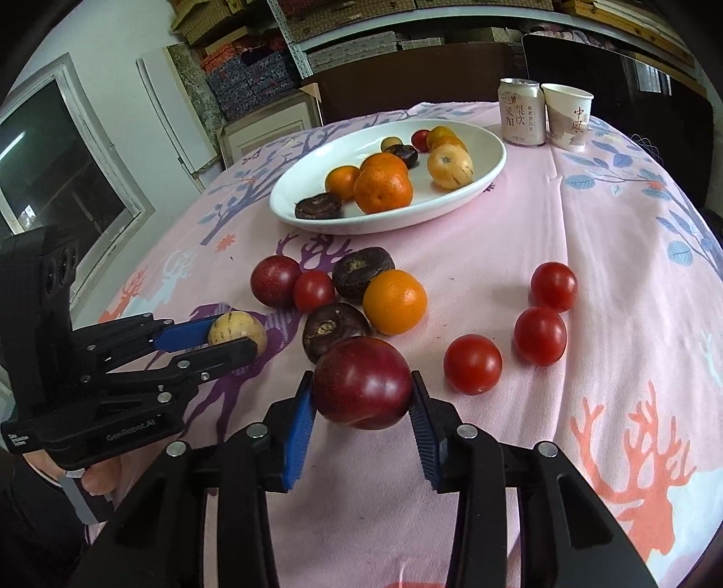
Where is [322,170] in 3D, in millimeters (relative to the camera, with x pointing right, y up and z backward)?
(-53, 182, -332)

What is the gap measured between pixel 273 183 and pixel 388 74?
2.875 ft

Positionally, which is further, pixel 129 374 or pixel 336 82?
pixel 336 82

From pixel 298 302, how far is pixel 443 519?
6.05 inches

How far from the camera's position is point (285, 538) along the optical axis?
105 mm

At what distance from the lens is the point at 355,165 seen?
32.9 centimetres

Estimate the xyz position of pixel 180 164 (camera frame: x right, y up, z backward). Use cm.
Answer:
(-94.9, 75.1, -107.6)

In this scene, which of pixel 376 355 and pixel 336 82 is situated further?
pixel 336 82

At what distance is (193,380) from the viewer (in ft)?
0.395

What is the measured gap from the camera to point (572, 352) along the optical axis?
0.121 m

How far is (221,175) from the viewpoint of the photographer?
1.875 feet

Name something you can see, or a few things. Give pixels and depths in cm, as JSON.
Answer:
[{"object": "dark red plum", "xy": [361, 382], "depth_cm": 9.7}]

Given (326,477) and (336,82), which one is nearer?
(326,477)

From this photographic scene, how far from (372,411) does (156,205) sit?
1.485 metres

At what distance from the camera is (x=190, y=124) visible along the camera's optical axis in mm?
1033

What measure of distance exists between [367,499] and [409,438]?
0.038 metres

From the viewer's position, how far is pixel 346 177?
9.68 inches

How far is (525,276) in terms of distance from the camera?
164mm
